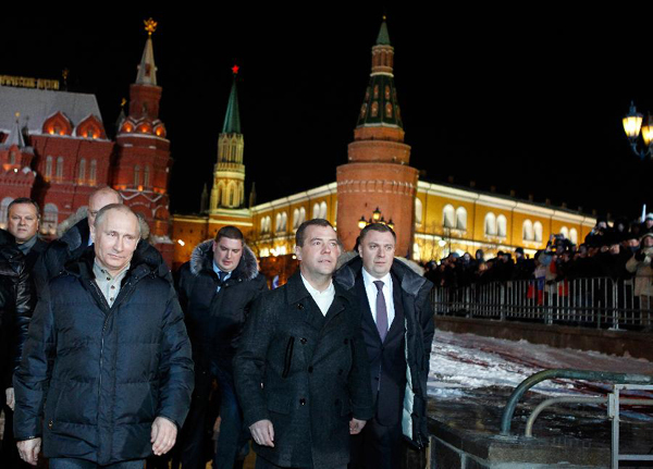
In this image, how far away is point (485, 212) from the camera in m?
73.8

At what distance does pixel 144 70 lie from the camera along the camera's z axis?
66562mm

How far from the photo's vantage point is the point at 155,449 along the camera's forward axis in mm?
3727

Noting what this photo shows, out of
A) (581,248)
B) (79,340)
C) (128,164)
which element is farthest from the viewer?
(128,164)

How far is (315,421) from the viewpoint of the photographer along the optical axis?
418cm

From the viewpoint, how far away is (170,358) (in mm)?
3953

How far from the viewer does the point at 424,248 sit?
220 ft

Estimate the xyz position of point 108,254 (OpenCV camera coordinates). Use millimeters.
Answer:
(-1121, 101, 3871)

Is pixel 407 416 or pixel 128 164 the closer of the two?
pixel 407 416

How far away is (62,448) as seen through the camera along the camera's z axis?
11.8 feet

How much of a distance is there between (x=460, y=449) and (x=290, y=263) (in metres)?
66.6

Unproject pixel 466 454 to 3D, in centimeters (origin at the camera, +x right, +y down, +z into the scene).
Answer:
(90, 142, 486)

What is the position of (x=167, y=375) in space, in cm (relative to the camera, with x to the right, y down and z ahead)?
(-83, 74, 394)

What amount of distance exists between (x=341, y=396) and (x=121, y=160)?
6233cm

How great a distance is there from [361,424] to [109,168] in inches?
2444

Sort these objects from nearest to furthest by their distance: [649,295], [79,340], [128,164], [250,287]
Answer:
[79,340] < [250,287] < [649,295] < [128,164]

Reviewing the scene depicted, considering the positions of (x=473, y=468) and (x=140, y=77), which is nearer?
(x=473, y=468)

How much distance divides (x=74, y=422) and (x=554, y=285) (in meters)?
11.8

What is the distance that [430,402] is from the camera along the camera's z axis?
648cm

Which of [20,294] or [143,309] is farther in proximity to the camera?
[20,294]

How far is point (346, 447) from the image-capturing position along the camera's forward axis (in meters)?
4.29

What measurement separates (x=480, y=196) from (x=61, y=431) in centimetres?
7069

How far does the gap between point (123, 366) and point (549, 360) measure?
8995 mm
